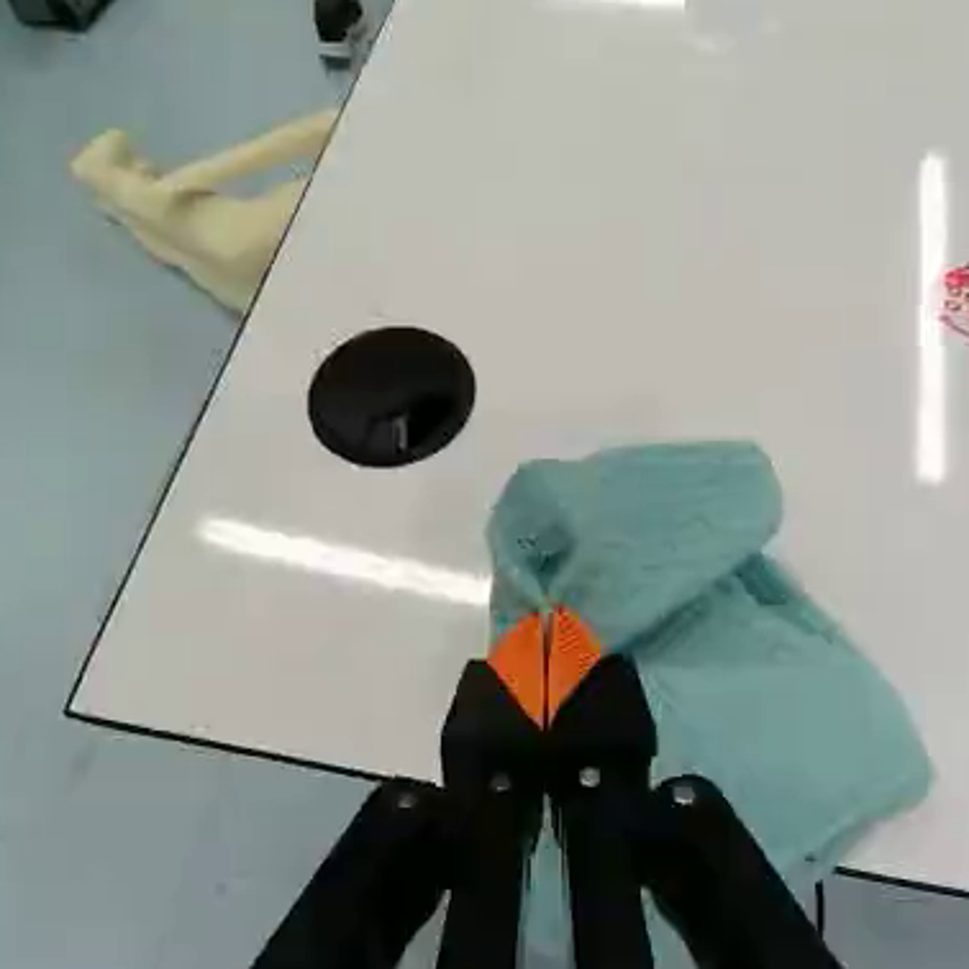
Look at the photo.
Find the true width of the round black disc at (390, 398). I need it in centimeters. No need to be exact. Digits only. 9
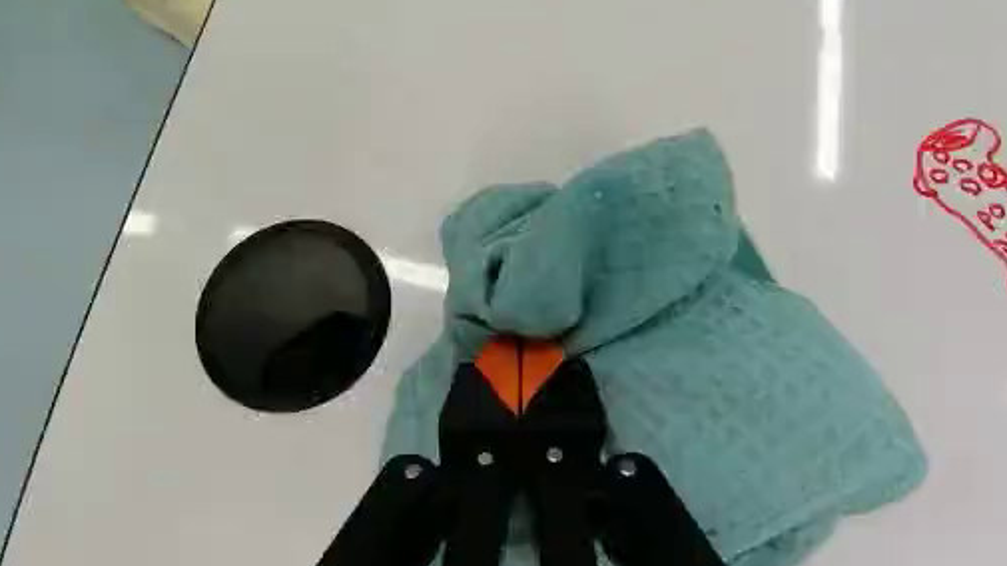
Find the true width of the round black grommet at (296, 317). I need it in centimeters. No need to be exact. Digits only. 9
